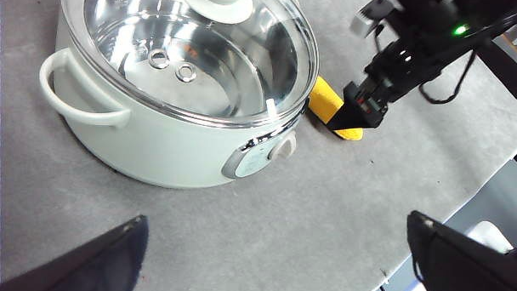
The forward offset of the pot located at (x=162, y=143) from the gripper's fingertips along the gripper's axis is 189 mm.
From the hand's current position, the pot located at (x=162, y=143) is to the left.
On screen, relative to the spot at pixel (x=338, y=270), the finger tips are higher.
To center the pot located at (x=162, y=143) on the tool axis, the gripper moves 97 mm to the left and 38 mm down.
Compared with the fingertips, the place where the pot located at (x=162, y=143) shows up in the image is higher.
